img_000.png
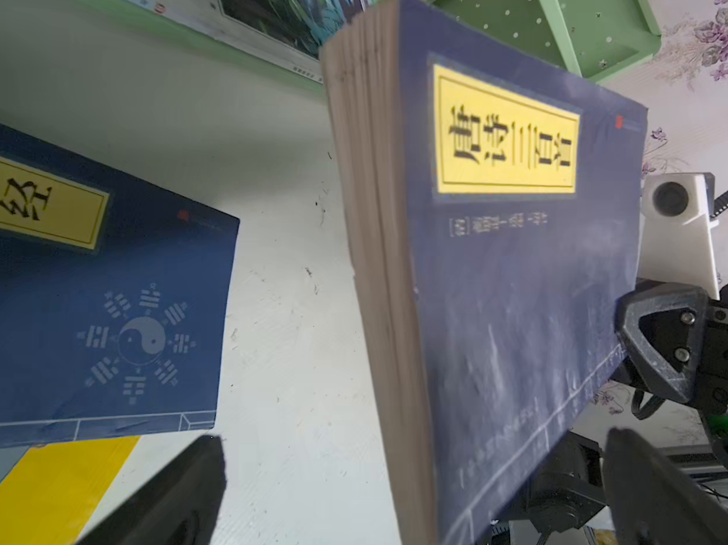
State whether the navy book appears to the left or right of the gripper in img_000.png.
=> Left
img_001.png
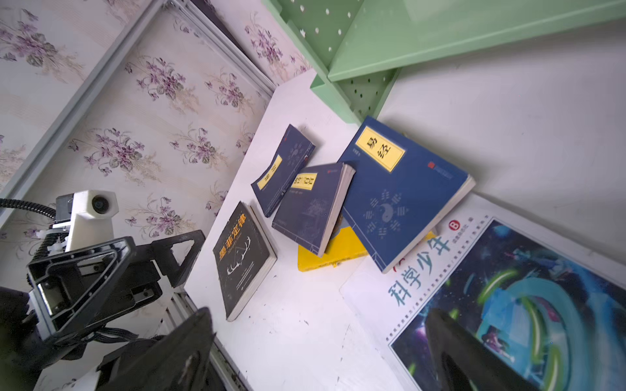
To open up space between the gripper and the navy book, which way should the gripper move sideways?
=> Left
